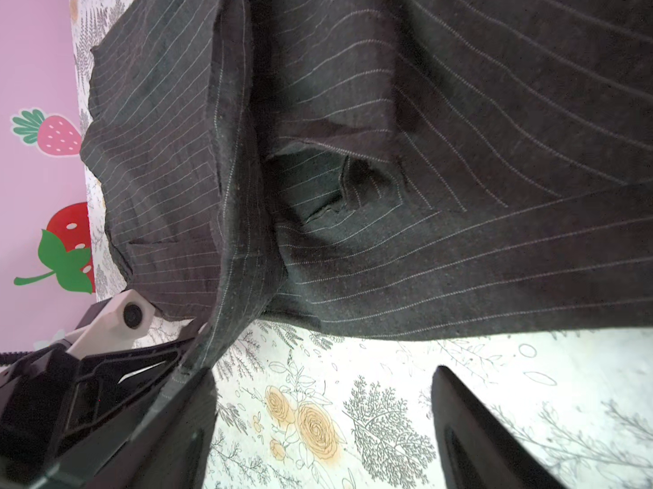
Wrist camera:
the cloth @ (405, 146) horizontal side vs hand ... Right
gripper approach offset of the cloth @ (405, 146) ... 8.3 cm
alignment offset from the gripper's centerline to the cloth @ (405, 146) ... 4.1 cm right, 5.0 cm up
